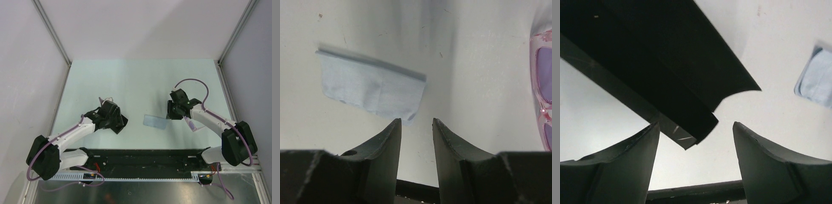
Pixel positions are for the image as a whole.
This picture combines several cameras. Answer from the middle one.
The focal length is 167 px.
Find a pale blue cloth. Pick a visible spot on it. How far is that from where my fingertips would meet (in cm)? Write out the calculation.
Where the fingertips would meet: pixel (416, 122), depth ≈ 14.9 cm
Pale blue cloth: pixel (369, 87), depth ≈ 21.2 cm
Forward = object depth - fingertip depth = 21.2 - 14.9 = 6.3 cm
Right of the fingertips ≈ -6.1 cm
Down from the fingertips ≈ -3.7 cm
Total distance = √(forward² + right² + down²) = √(6.3² + (-6.1)² + (-3.7)²) = 9.5 cm
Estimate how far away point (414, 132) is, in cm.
22.9
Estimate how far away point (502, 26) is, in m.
0.151
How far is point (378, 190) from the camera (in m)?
0.069
